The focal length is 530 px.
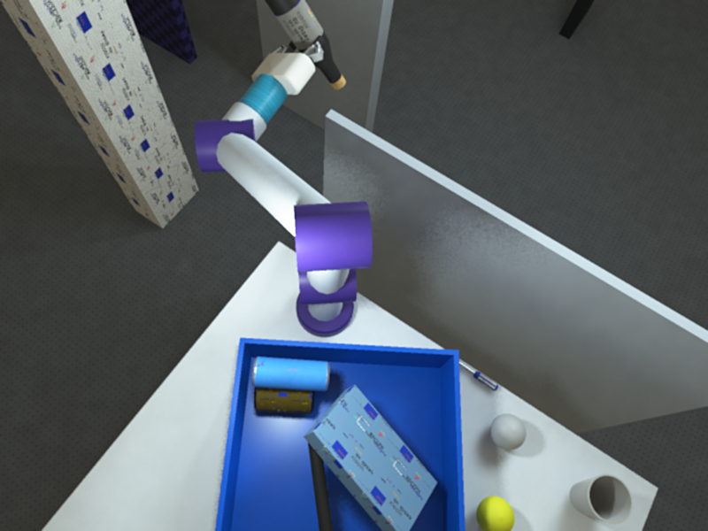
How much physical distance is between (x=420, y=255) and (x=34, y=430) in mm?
1442

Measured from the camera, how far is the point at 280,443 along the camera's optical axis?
100.2 centimetres

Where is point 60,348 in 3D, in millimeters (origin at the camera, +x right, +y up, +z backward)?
(-1036, -292, -1873)

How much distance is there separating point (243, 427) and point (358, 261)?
49.2 cm

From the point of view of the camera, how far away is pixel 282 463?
0.99 m

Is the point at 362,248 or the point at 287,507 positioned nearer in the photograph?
the point at 362,248

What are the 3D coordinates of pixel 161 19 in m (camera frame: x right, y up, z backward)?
(-0.809, 1.036, -2.230)

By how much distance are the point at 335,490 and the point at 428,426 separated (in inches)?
8.41

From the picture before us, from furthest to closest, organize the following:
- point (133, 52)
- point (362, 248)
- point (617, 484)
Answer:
point (133, 52), point (617, 484), point (362, 248)

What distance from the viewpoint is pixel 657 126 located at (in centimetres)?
244.6

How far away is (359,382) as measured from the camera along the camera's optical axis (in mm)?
1057

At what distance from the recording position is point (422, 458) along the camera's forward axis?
3.310ft

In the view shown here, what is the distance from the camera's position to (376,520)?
854 mm

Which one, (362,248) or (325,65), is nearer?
(362,248)

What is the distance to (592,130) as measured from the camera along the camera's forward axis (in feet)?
7.91

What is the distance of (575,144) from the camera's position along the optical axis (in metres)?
2.37

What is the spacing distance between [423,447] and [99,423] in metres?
1.27
